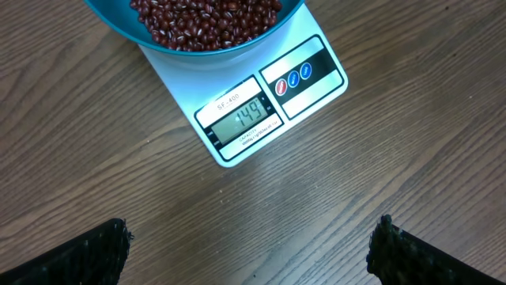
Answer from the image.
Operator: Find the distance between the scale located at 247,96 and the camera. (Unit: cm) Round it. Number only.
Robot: 24
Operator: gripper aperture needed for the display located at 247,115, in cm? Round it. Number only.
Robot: 2
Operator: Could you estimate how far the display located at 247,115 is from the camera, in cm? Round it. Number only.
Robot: 25
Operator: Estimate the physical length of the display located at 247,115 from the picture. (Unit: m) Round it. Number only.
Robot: 0.05
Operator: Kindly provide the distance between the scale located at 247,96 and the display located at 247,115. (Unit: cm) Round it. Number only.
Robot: 2
